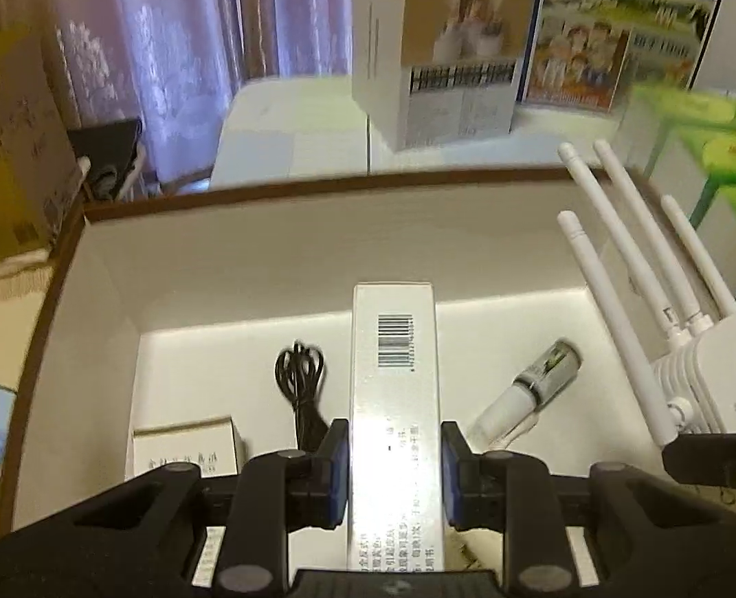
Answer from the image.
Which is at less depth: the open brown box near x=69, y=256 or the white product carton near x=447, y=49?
the open brown box
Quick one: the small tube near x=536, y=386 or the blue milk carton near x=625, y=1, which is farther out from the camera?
The blue milk carton is deeper.
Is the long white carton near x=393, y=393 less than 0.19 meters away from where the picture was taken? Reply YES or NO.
YES
